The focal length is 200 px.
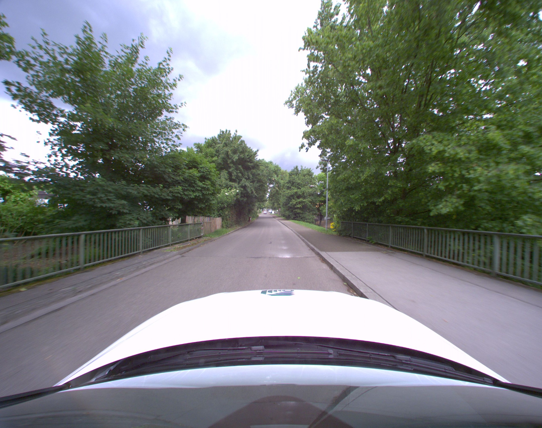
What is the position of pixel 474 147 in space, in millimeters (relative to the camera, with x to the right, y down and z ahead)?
(5466, -1764, 5546)

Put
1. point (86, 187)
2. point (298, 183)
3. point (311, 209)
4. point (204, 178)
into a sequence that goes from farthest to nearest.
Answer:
point (311, 209), point (298, 183), point (204, 178), point (86, 187)

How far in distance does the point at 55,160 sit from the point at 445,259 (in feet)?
48.0

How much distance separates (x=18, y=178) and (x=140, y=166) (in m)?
5.72

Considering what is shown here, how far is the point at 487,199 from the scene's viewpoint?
5555mm

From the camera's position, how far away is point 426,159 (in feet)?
19.4

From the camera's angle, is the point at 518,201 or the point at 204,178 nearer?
the point at 518,201

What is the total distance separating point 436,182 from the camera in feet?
19.2

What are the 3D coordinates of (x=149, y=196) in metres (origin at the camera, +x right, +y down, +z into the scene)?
(-6.02, -0.77, 9.75)

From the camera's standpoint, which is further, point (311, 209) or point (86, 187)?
point (311, 209)

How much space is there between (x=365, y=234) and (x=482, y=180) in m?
6.52

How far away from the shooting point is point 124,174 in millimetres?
9325

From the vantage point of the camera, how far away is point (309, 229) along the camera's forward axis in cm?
1923

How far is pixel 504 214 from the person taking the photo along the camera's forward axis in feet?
19.2

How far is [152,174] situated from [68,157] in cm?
293

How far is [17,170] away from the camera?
13.3 ft

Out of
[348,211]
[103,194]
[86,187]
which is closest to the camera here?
[103,194]

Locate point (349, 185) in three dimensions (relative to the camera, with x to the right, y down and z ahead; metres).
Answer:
(3.51, -1.28, 9.54)

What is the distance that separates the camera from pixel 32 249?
4.11 m

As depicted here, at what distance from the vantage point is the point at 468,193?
16.8 ft

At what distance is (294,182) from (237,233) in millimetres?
29017

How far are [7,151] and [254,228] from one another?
21160 mm
